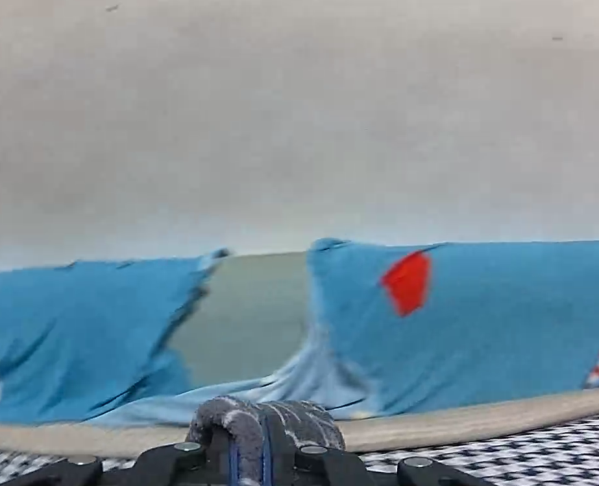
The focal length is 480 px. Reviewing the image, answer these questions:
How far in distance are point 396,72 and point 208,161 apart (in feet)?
0.759

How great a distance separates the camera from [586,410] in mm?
431

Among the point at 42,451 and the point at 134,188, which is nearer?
the point at 42,451

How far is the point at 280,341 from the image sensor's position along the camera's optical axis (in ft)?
1.474

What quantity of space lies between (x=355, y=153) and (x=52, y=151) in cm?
34.3

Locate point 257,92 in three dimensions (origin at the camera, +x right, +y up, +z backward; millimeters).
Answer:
(-42, 165, -512)

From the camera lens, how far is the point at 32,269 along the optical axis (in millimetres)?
481

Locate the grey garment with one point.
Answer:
[257, 419]

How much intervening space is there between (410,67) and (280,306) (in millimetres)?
303

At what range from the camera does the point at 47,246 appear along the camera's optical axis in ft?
1.707

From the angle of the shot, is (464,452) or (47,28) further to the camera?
(47,28)

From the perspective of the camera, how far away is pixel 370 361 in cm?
44.6

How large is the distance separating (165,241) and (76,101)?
0.197m

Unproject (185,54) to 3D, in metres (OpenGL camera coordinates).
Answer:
(-0.120, 0.212, -0.502)

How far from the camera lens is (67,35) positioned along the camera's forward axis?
0.489m

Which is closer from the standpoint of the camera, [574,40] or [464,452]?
[464,452]

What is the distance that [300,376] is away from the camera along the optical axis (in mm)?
433

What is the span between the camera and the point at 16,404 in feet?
1.407
